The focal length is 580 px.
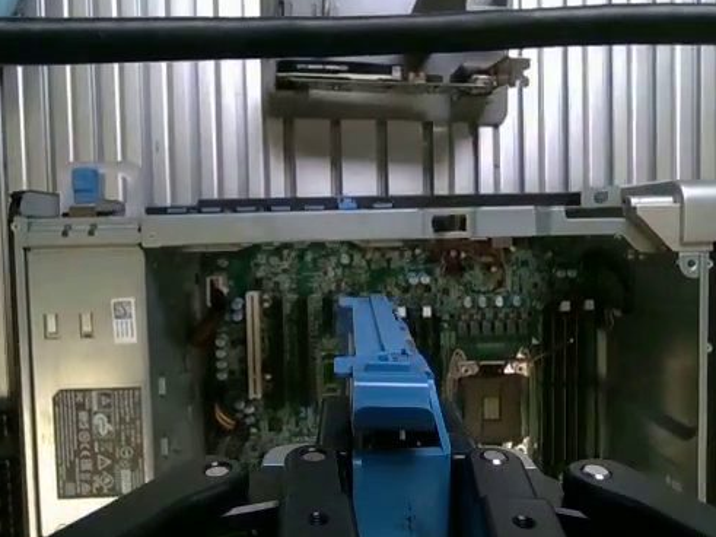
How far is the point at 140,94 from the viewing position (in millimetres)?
475

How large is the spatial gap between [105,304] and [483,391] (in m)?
0.313

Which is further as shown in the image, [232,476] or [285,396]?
[285,396]

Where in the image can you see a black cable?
(346,32)

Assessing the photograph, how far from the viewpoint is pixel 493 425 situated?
49.3cm

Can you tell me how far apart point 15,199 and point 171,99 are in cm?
19.5

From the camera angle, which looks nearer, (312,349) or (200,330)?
(200,330)

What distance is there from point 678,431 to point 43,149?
52.6 cm

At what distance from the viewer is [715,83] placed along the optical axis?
19.97 inches

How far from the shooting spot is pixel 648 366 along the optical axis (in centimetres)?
41.8

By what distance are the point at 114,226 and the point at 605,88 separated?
0.420 metres

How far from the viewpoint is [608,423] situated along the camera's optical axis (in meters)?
0.485

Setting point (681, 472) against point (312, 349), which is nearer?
point (681, 472)

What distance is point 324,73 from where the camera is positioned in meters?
0.407

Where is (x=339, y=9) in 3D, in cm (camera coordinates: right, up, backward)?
(-1.6, 21.4, -46.8)

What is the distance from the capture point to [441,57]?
47.2 centimetres

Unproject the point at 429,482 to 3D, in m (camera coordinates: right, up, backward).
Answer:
(0.014, -0.043, -0.116)

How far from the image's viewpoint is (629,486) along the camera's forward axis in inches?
3.94

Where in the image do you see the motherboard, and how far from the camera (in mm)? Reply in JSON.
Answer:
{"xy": [493, 310], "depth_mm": 488}
